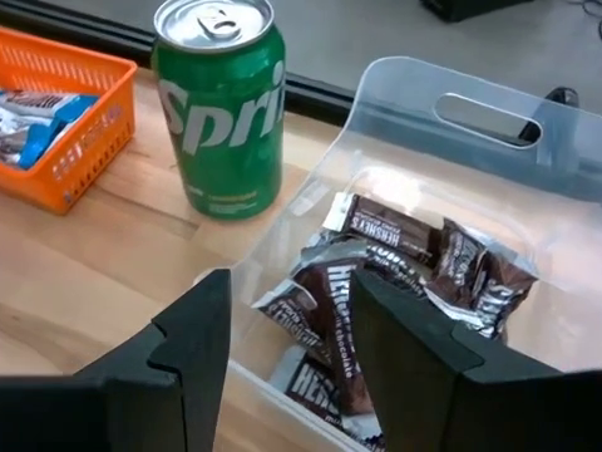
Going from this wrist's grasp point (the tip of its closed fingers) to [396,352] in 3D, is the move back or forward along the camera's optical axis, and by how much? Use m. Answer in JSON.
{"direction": "back", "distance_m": 0.029}

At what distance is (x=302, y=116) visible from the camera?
329mm

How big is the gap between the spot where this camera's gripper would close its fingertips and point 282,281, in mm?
114

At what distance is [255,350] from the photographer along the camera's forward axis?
0.217 m

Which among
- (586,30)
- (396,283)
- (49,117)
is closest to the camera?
(396,283)

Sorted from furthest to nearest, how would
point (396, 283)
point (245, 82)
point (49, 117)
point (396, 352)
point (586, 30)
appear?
point (586, 30) > point (49, 117) > point (396, 283) > point (245, 82) > point (396, 352)

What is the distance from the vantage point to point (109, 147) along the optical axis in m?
0.278

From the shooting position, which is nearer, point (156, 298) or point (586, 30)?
point (156, 298)

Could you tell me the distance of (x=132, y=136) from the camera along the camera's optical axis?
0.998 feet

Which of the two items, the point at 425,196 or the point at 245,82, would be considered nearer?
the point at 245,82

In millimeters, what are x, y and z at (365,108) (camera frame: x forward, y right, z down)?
(251, 38, -71)

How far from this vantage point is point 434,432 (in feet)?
0.227

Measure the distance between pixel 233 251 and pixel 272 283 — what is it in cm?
3.4

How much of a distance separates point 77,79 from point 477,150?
0.287 meters

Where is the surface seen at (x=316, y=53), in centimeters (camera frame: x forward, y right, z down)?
(178.5, 6.4, -75.0)

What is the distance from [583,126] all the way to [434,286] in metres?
0.111

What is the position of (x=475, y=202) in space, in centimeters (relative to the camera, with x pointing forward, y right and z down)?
(28.3, 11.5, -1.6)

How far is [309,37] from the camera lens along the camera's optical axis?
6.082 ft

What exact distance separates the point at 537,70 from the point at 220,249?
191.4cm

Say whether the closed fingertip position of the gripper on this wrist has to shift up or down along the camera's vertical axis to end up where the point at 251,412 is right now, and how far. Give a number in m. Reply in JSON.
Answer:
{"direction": "down", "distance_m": 0.074}

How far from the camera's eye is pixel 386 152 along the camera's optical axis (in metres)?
0.306

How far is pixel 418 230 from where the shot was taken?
0.253 metres

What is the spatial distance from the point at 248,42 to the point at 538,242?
8.38 inches

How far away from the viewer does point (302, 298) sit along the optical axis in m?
0.205

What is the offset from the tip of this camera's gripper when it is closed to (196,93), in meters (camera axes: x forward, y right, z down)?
(0.069, -0.047, -0.077)

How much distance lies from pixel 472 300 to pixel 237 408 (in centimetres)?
13.2

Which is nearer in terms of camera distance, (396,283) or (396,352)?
(396,352)
